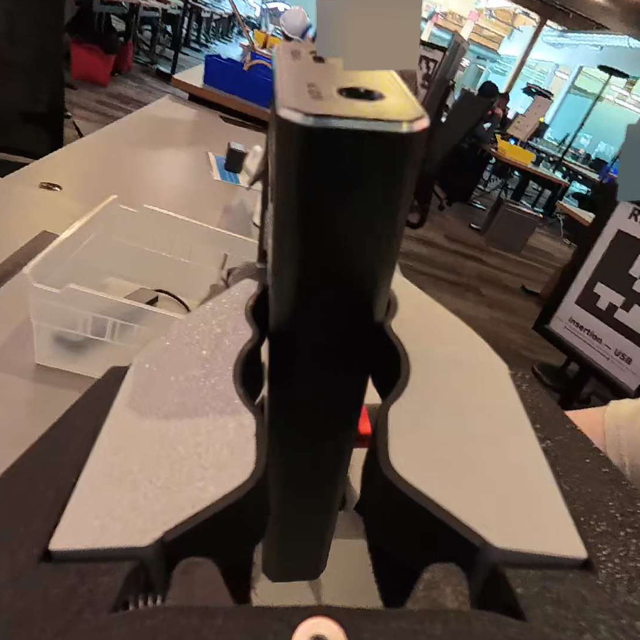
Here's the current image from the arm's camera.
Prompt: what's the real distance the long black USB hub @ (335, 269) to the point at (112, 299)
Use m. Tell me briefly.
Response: 0.362 m or so.

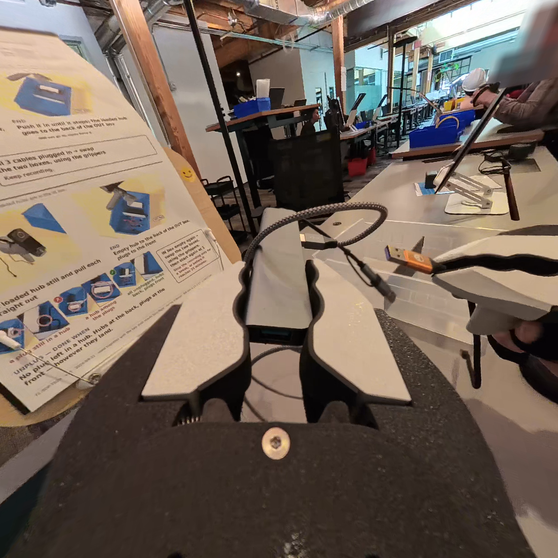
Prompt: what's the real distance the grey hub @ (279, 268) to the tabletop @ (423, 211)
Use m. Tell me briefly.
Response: 0.958 m or so.

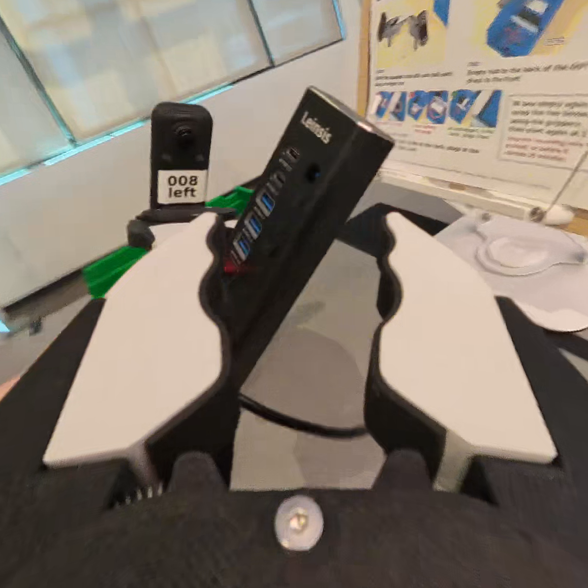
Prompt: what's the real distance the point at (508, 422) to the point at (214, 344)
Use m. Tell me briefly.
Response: 0.053 m or so.

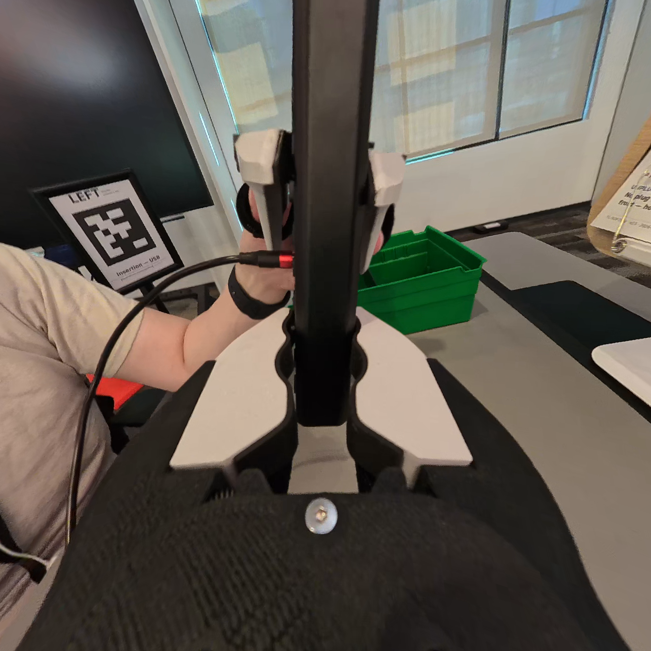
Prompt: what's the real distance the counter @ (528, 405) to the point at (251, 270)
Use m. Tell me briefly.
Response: 0.317 m or so.

